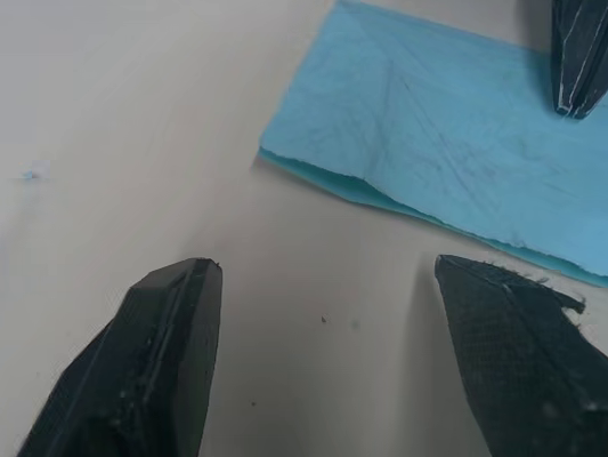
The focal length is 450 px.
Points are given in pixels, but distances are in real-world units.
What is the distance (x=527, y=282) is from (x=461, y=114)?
0.207ft

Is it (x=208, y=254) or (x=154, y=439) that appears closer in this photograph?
(x=154, y=439)

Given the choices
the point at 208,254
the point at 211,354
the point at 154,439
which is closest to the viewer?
the point at 154,439

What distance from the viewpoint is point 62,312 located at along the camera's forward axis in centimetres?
10.4

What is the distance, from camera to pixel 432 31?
0.457ft

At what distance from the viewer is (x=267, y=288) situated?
0.105 m

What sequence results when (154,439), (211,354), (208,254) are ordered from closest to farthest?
1. (154,439)
2. (211,354)
3. (208,254)

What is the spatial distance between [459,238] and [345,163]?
0.034 meters

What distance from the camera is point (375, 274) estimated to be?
0.107 metres

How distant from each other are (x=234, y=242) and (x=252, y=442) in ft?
0.149

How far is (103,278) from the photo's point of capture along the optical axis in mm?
107

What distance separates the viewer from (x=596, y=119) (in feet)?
0.414

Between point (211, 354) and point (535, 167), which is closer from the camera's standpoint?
point (211, 354)

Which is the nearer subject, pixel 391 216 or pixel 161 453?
pixel 161 453

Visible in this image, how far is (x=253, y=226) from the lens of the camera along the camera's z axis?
112mm

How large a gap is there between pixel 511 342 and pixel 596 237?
0.197ft

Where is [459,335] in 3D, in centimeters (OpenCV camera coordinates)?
(2.9, 2.0, 8.6)

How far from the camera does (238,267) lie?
10.8 cm

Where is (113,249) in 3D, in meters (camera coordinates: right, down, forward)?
(-0.048, 0.005, 0.111)

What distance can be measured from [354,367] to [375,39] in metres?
0.097

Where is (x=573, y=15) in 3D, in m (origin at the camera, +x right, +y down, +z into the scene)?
(0.073, -0.058, 0.124)

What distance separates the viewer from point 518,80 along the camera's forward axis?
0.131 meters

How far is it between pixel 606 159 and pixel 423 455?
0.295 ft
